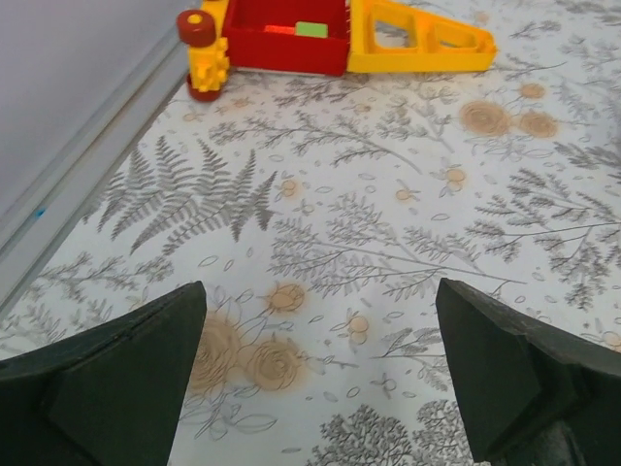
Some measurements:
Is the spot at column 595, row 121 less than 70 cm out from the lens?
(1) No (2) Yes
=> (2)
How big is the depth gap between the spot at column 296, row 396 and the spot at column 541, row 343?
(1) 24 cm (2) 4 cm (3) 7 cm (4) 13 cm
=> (4)
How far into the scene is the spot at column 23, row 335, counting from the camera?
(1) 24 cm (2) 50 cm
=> (1)
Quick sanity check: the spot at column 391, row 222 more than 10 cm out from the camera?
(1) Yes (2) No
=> (1)
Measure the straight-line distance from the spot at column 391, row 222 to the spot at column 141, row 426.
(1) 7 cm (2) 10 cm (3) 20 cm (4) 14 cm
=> (3)
